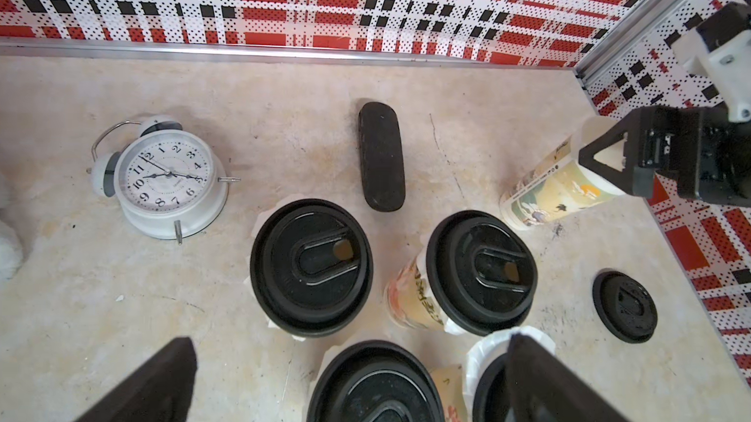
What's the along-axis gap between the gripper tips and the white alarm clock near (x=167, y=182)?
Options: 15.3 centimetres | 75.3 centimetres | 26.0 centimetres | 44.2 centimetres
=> 26.0 centimetres
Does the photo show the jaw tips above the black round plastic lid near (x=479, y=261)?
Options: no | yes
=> no
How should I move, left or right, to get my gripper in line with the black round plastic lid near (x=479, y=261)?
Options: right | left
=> right
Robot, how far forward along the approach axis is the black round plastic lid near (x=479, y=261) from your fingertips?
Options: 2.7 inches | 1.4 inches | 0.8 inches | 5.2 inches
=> 5.2 inches
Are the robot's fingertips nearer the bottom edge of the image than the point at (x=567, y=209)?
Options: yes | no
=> yes
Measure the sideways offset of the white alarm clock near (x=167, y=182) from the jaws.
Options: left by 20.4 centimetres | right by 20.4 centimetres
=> left by 20.4 centimetres
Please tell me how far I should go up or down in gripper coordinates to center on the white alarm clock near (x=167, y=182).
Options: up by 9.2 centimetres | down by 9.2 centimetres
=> down by 9.2 centimetres
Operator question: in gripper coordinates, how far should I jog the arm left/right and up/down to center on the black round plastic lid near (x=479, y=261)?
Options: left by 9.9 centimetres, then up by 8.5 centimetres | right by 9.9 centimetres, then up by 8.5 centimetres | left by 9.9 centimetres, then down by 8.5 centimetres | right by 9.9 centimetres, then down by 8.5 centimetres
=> right by 9.9 centimetres, then down by 8.5 centimetres
